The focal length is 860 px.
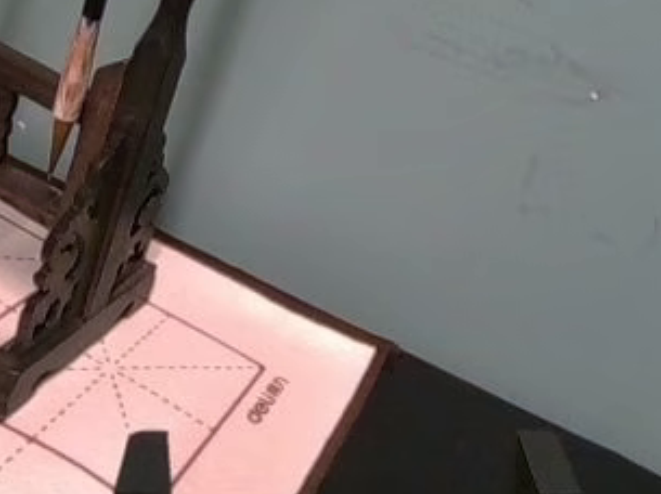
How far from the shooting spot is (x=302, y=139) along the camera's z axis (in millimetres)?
412

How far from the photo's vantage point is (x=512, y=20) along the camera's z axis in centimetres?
36.8

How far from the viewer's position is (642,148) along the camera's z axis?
374 mm

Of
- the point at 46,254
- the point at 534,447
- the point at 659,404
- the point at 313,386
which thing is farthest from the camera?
the point at 659,404

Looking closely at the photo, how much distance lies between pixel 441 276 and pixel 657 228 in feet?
0.333

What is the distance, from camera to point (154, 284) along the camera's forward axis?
400 millimetres

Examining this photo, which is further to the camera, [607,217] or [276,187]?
[276,187]

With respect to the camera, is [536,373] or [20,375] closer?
[20,375]

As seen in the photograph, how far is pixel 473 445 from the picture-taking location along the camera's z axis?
0.381 meters

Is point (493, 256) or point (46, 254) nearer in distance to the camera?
point (46, 254)

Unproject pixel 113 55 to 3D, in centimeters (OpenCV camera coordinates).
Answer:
(-10.9, -9.7, 42.2)

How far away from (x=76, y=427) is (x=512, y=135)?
8.76 inches

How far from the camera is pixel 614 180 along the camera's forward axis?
15.07 inches

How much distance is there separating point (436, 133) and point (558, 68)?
0.200 ft

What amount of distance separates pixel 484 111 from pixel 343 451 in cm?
16.1

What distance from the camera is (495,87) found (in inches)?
14.98

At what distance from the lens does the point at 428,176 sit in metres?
0.404

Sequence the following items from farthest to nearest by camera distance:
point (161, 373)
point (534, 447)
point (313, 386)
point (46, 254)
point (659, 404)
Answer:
point (659, 404), point (313, 386), point (161, 373), point (46, 254), point (534, 447)

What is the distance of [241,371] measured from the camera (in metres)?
0.373

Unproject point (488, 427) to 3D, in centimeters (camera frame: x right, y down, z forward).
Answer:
(7.1, 8.1, 39.4)

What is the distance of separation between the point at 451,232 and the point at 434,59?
84 mm

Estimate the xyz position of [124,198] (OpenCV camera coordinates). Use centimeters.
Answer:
(-7.3, -1.8, 30.2)
